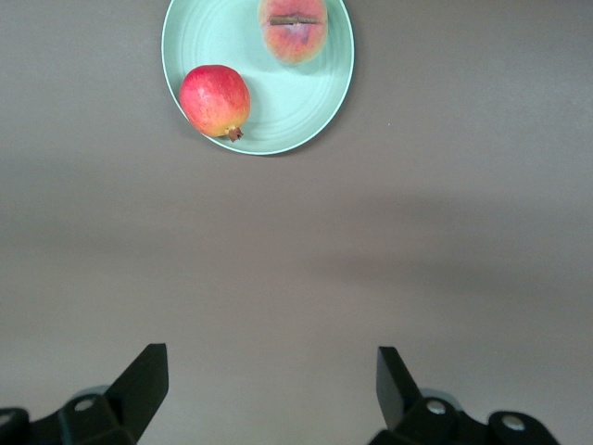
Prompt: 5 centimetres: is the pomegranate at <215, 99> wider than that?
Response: Yep.

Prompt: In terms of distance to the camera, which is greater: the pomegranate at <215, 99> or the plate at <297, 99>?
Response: The plate.

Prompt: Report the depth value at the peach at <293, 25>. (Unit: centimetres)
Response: Roughly 36.5 centimetres.

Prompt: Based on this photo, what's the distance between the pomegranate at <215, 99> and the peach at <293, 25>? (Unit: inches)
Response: Roughly 4.4 inches.

